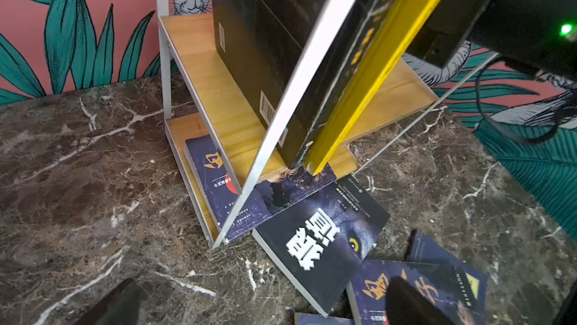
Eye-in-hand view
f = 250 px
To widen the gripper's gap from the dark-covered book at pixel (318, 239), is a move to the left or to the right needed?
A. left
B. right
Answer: A
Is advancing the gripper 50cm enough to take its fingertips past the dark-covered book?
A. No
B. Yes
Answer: B
